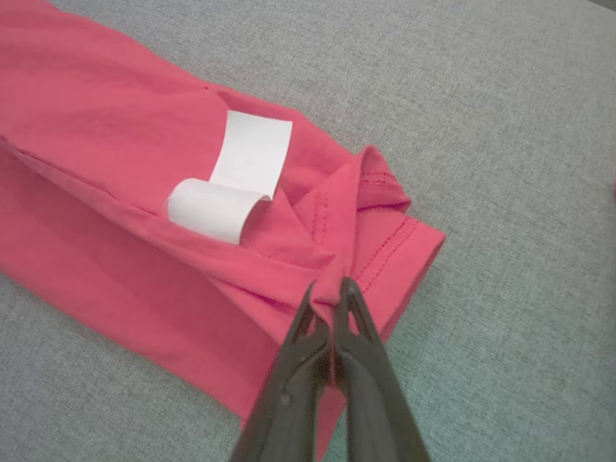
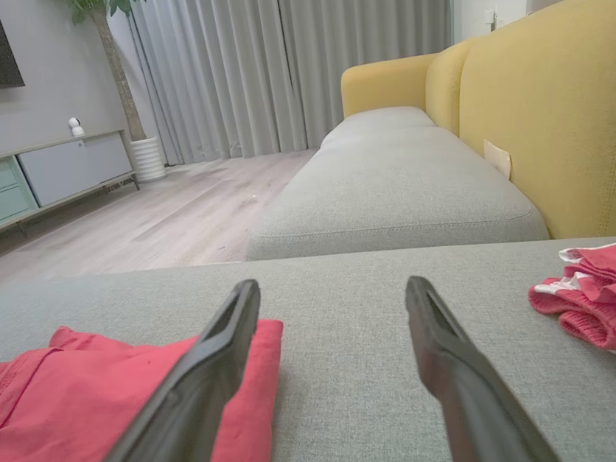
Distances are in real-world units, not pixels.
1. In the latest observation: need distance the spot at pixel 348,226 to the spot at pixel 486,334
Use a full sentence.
The distance of the spot at pixel 348,226 from the spot at pixel 486,334 is about 40.7 cm.
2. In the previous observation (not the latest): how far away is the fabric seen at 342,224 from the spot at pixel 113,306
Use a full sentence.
distance from the spot at pixel 113,306 to the fabric seen at 342,224 is roughly 10.8 cm
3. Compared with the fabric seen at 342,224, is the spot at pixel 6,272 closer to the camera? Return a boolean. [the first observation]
False
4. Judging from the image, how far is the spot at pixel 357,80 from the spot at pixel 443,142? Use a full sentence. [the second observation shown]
Going straight from the spot at pixel 357,80 to the spot at pixel 443,142 covers 186.4 cm.
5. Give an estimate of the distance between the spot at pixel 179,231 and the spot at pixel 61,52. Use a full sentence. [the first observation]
distance from the spot at pixel 179,231 to the spot at pixel 61,52 is roughly 13.7 cm
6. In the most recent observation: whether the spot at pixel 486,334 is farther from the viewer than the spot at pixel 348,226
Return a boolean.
False
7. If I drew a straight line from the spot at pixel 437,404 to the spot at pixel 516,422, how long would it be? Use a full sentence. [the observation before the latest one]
Taking depth into account, the spot at pixel 437,404 and the spot at pixel 516,422 are 3.2 cm apart.
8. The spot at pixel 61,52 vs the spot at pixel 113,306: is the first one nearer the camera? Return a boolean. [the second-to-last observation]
False
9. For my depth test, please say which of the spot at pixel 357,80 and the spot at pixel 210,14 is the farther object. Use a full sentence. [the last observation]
For the spot at pixel 357,80 versus the spot at pixel 210,14, the deeper object is the spot at pixel 210,14.
